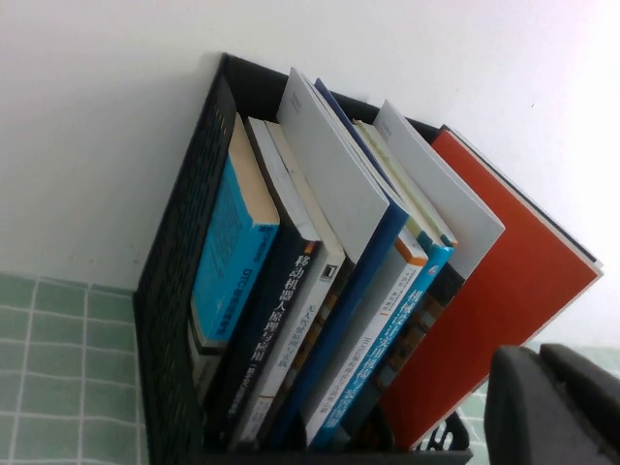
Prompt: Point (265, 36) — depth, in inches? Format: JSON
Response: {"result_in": 21.1}

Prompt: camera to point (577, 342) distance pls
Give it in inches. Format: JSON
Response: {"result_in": 39.9}

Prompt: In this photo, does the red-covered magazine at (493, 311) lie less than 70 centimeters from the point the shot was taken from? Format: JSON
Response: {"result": true}

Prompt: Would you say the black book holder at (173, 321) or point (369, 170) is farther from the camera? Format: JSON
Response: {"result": "black book holder at (173, 321)"}

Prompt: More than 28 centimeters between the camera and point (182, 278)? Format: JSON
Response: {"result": true}

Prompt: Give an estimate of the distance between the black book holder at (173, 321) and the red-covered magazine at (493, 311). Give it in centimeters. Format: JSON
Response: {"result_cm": 27.5}

